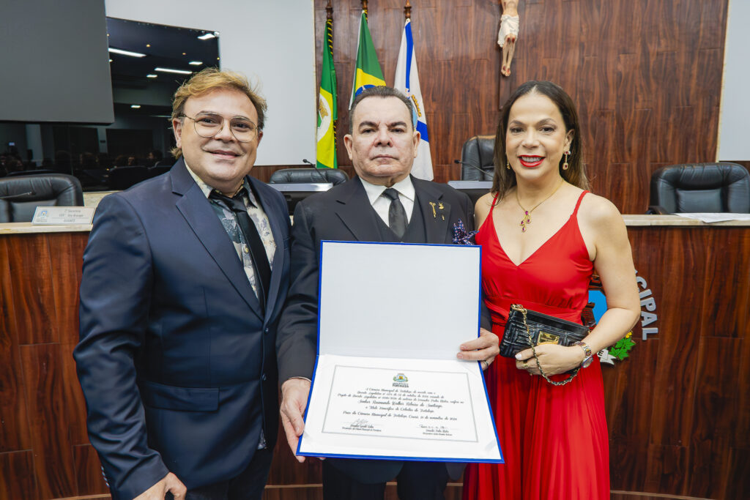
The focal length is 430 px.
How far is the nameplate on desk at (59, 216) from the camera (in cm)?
185.6
